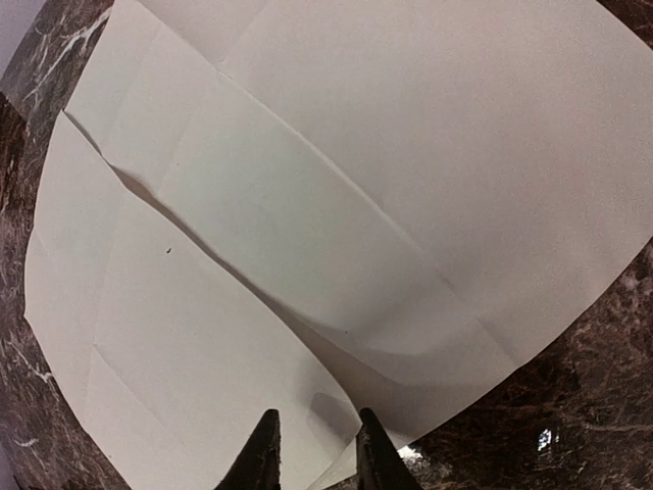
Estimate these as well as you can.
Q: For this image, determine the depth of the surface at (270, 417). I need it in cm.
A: 8.6 centimetres
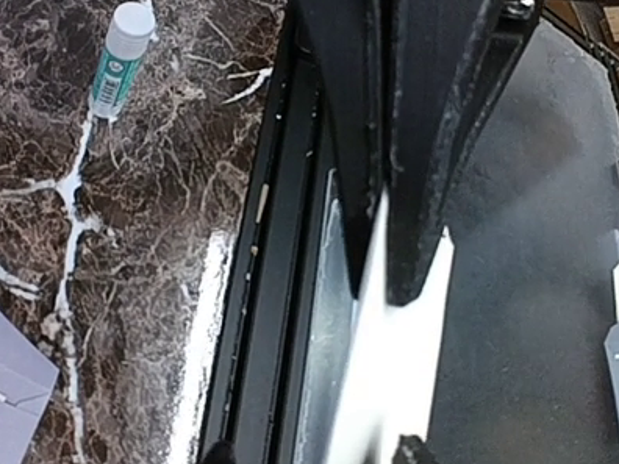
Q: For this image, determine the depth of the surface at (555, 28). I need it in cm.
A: 69.4 centimetres
